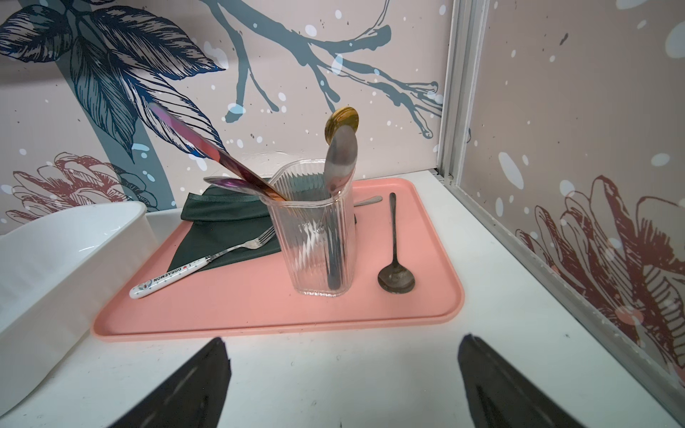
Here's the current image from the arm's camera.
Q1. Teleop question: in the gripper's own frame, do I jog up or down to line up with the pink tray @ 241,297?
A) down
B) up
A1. A)

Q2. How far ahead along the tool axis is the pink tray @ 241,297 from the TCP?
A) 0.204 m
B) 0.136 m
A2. B)

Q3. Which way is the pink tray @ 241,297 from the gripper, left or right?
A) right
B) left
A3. B)

